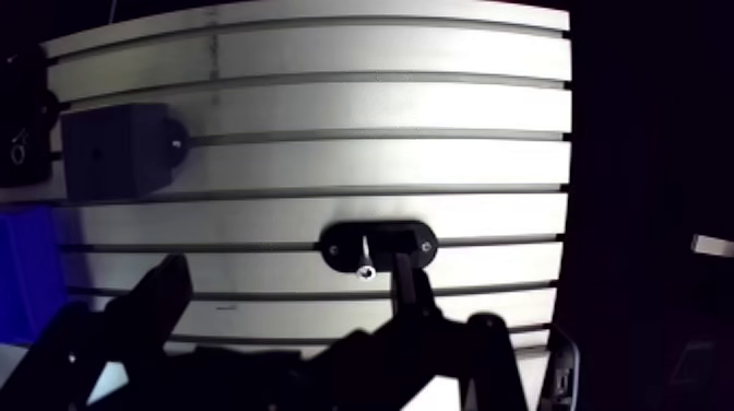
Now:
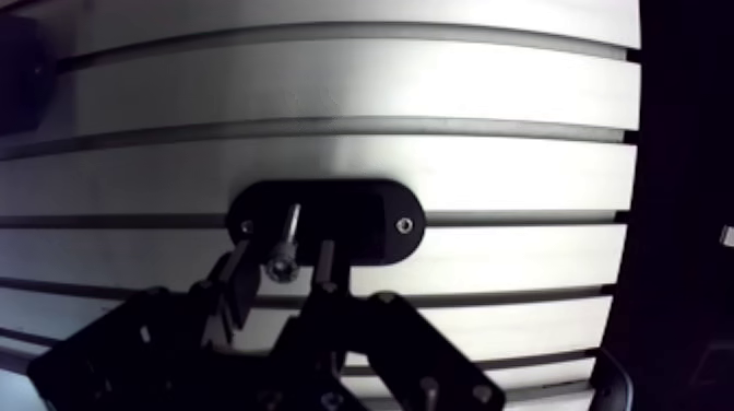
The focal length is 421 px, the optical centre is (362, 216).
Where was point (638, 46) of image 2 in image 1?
[570, 130]
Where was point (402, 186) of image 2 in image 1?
[424, 224]
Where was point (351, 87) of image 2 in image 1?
[394, 167]
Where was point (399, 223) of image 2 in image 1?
[423, 245]
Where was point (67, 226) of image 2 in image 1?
[192, 251]
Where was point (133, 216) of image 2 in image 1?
[248, 244]
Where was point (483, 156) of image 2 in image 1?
[470, 205]
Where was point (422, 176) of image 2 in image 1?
[435, 218]
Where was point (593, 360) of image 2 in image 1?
[548, 331]
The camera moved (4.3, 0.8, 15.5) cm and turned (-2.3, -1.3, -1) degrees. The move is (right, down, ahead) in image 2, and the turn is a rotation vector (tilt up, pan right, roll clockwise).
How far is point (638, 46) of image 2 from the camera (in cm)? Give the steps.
Same point in image 1: (570, 130)
Lens distortion: too large to triangulate
Depth by eye: about 19.4 cm
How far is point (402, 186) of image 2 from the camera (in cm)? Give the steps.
Same point in image 1: (424, 224)
Lens distortion: small
Corrected for the turn = (424, 224) rotated by (2.3, 1.3, 1) degrees = (434, 208)
Shift in x = 434 - 402 = 32 px
Pixels from centre = 434 - 362 = 72 px
Depth = (focal length * move right - pixels from centre * move ahead) / shift = (421 * 4.3 - 72 * 15.5) / 32 = (1810.3 - 1116) / 32 = 694.3 / 32 = 21.7 cm
